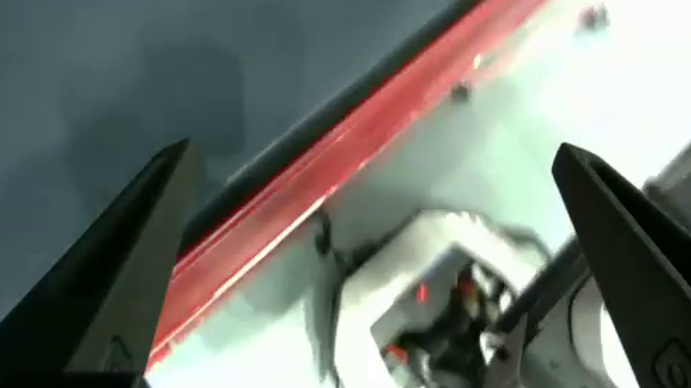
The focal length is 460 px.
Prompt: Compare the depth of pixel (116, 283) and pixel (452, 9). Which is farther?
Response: pixel (452, 9)

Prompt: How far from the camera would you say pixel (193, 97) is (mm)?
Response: about 187 mm

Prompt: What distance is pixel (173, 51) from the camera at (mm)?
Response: about 189 mm

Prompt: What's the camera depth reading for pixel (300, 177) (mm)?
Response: about 195 mm

